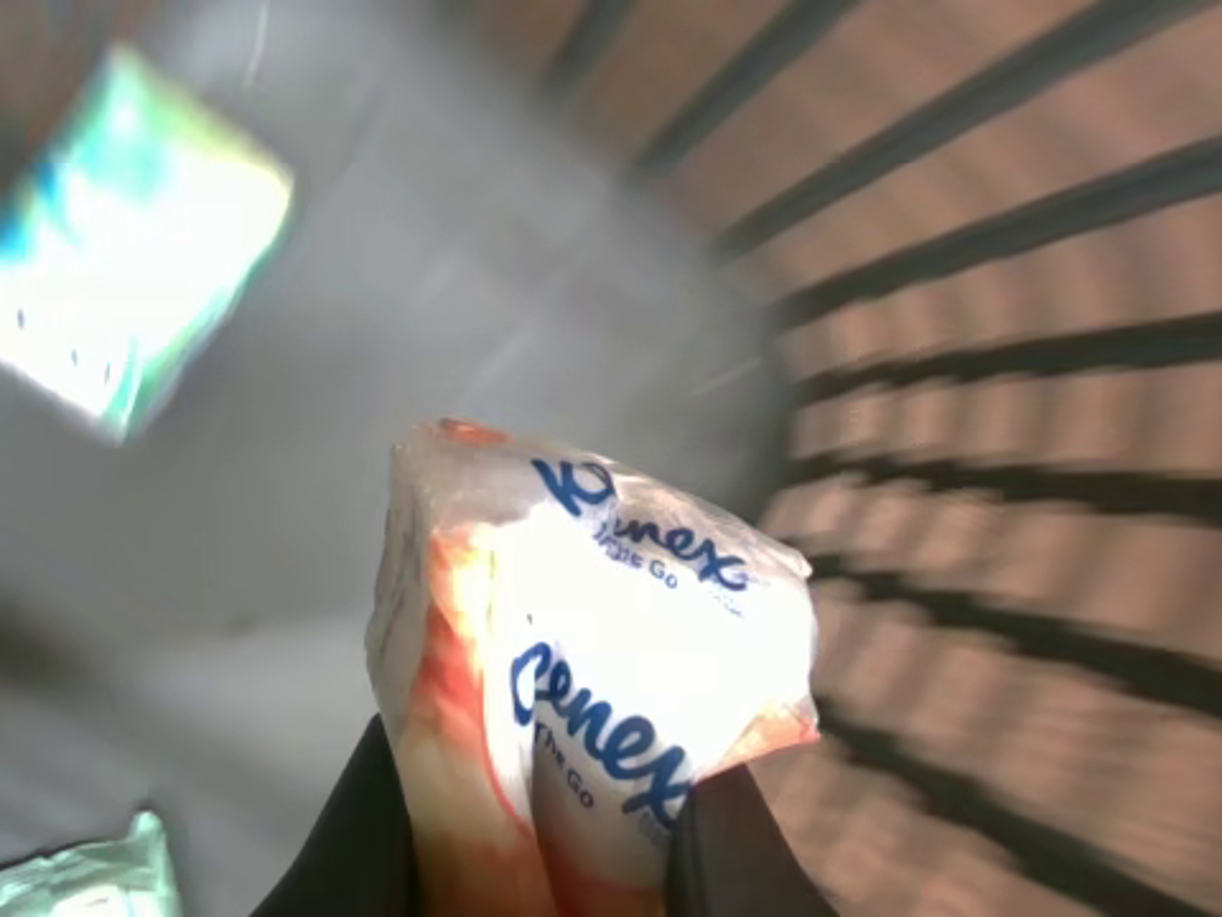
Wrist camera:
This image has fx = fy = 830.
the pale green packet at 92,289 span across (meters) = 0.06
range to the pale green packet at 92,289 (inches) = 9
